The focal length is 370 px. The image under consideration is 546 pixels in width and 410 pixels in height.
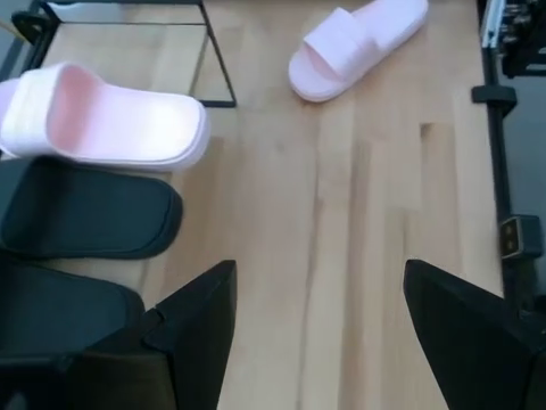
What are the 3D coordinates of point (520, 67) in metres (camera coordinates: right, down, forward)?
(0.497, -0.275, 0.716)

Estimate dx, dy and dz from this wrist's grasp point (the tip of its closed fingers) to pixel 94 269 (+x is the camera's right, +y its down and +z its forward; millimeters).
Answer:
(-174, 38, 226)

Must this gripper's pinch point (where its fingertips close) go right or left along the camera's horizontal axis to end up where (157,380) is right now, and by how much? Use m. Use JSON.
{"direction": "left", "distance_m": 0.032}

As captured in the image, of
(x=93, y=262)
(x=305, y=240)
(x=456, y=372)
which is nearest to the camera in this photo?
(x=456, y=372)

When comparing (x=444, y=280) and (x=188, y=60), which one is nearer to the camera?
(x=444, y=280)

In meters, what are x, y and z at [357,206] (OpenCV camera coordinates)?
(0.114, 0.002, 0.490)

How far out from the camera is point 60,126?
14.13 inches

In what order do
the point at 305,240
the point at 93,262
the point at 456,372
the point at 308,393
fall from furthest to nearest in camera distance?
the point at 305,240, the point at 308,393, the point at 93,262, the point at 456,372

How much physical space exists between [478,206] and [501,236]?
4.8cm

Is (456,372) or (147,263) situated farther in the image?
(147,263)

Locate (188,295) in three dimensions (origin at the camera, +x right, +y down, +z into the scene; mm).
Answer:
(-18, 20, 80)

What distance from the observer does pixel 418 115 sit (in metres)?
0.527

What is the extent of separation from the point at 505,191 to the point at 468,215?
0.062 meters

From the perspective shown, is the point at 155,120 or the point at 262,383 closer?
the point at 155,120

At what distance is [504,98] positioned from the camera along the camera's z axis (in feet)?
1.677

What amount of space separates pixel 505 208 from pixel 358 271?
20.8 centimetres

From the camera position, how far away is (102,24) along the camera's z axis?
0.473 m

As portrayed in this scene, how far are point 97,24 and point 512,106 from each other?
57.9 centimetres

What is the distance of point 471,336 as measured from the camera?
72 mm

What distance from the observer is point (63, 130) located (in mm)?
359

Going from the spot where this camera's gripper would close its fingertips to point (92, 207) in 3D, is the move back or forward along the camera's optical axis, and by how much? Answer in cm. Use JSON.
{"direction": "forward", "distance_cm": 22.9}

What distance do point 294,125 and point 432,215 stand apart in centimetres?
23.4

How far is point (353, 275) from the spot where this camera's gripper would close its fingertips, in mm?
367

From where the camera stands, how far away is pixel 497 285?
43.0 centimetres

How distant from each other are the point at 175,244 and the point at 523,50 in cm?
72.2

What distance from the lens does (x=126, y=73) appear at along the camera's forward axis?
1.449 feet

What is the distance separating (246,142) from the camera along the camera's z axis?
21.66 inches
